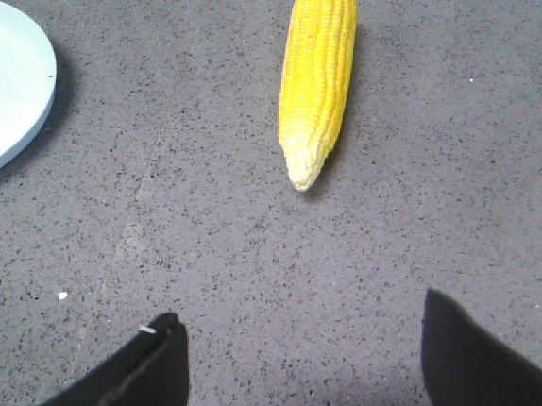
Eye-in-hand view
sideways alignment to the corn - 8 millimetres to the right
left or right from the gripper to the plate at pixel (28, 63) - left
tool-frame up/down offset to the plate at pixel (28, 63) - 54 millimetres up
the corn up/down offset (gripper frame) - 58 millimetres up
